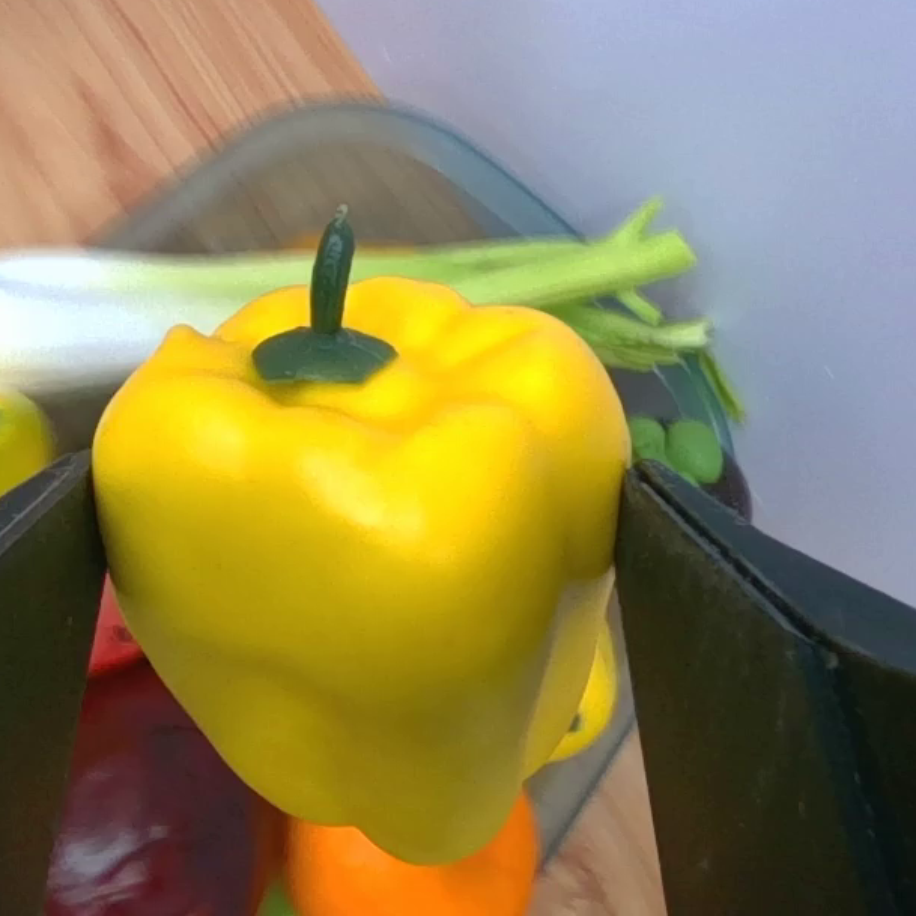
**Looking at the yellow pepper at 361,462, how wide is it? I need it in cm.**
7.9

